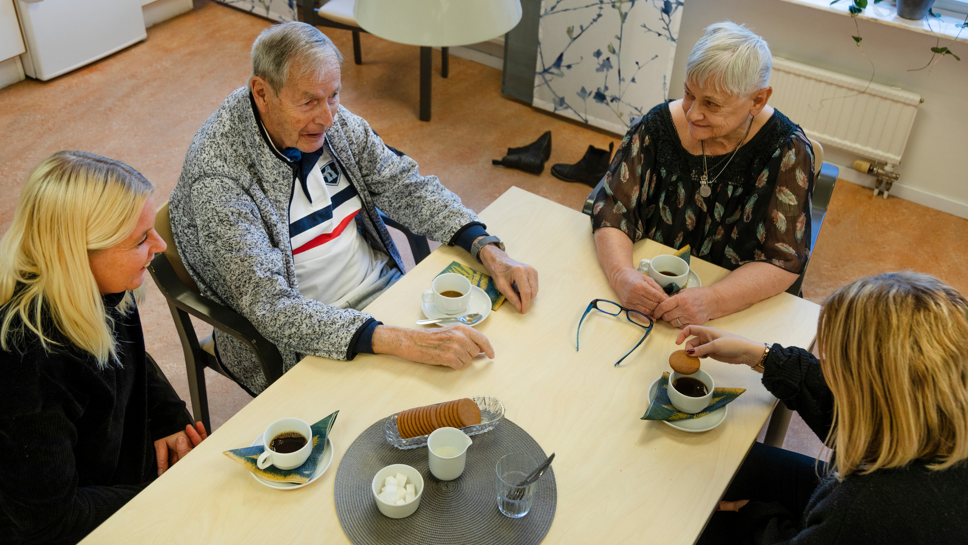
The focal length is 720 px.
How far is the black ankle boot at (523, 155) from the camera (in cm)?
383.6
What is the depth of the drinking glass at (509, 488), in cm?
126.6
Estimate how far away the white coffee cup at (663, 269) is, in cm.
175.1
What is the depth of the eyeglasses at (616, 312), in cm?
171.4
